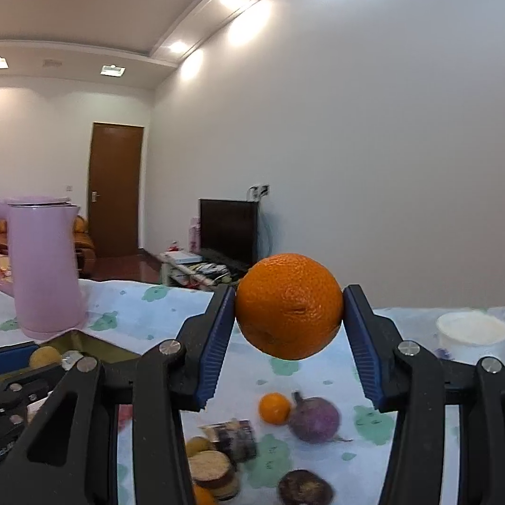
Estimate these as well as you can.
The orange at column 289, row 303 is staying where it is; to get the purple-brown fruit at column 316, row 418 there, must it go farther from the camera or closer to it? closer
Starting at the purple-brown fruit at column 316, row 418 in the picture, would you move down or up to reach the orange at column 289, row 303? up
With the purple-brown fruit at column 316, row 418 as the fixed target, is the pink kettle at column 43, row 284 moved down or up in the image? down
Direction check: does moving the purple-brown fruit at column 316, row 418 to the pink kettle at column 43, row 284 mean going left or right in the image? left
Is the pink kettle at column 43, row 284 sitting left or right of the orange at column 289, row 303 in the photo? left
